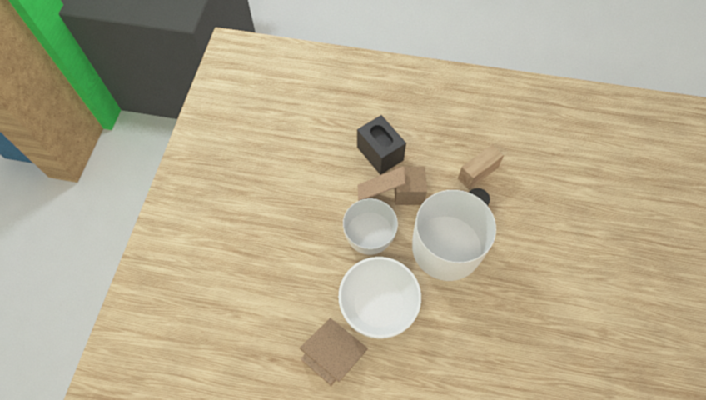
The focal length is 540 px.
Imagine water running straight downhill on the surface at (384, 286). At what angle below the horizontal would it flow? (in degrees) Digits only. 0
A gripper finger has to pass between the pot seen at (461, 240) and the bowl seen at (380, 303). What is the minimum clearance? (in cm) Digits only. 3.5
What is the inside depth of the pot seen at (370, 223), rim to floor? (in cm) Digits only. 5.1
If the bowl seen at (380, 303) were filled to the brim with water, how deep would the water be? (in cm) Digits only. 4.9
